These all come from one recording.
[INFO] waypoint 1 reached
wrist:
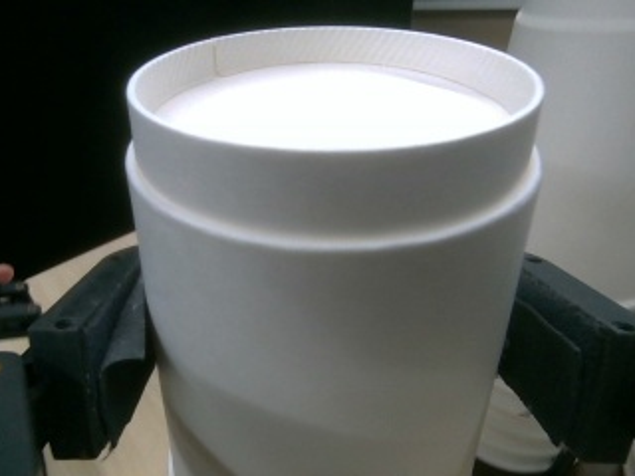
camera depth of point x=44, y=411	2.4 in
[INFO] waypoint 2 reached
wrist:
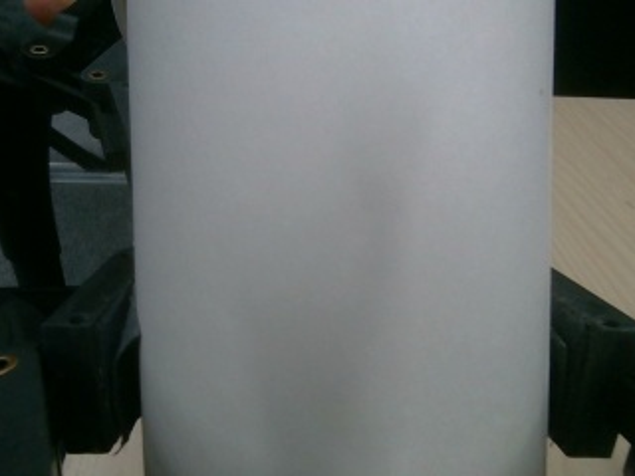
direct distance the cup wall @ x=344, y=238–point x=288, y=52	0.9 in
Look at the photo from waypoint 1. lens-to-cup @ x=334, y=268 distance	2.0 in
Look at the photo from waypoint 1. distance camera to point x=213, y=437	2.7 in
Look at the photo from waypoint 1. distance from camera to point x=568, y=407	3.0 in
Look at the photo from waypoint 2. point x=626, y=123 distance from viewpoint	18.1 in
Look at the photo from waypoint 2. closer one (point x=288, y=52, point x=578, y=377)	point x=288, y=52
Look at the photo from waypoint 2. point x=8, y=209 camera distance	16.9 in
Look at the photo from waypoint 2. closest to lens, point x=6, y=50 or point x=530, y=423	point x=530, y=423
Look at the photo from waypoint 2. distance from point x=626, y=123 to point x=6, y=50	21.2 in
